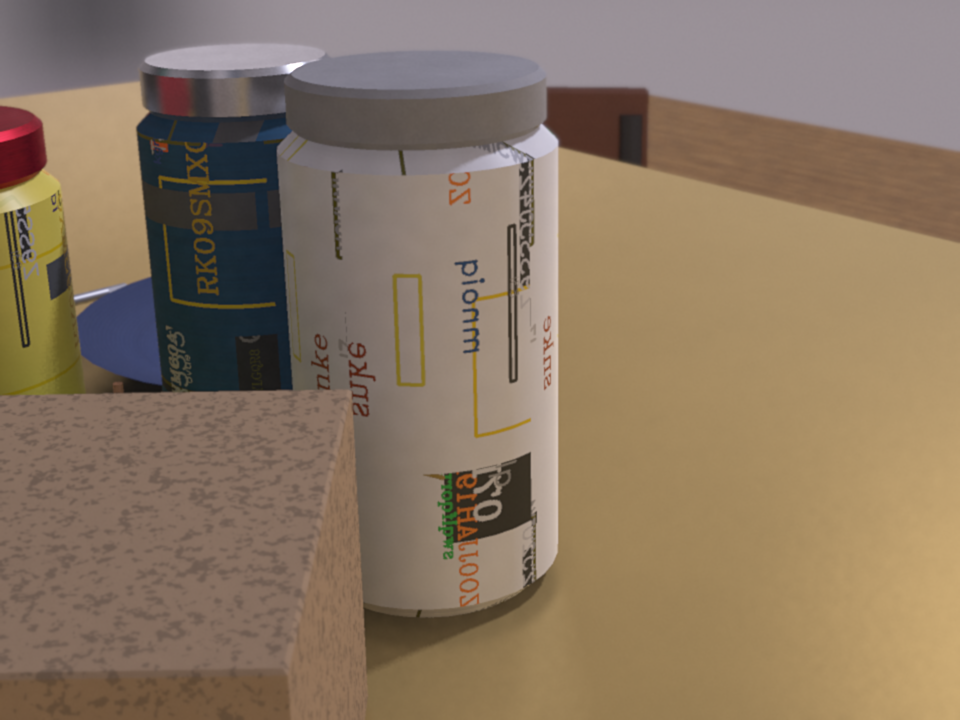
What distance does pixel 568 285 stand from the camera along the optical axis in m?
0.687

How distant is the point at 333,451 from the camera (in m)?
0.300

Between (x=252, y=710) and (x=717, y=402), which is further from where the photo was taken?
(x=717, y=402)

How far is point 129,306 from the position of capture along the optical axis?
0.623 metres

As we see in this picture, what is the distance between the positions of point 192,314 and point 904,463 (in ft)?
0.796

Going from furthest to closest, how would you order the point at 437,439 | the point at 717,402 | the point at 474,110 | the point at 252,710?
the point at 717,402, the point at 437,439, the point at 474,110, the point at 252,710

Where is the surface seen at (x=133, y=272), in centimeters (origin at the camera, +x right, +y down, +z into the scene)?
(-17.3, -4.4, 72.0)

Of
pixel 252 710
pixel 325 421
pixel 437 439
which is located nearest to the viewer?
pixel 252 710

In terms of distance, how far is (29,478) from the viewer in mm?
290

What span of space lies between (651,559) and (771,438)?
0.103 meters

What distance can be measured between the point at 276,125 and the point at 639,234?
1.242 ft

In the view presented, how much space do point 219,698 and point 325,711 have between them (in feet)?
0.167

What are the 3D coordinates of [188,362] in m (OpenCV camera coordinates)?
(-0.090, 0.001, 0.443)

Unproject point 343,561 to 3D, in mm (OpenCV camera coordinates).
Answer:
(-29, 43, 309)

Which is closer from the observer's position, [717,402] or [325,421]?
[325,421]

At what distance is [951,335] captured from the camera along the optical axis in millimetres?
610

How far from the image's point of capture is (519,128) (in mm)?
362

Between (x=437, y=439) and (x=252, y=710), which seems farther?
(x=437, y=439)

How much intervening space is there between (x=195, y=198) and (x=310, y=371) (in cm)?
7.3

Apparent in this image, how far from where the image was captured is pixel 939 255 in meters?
0.723

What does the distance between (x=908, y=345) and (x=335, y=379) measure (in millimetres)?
311

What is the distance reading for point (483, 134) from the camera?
0.355 m

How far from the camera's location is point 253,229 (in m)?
0.424
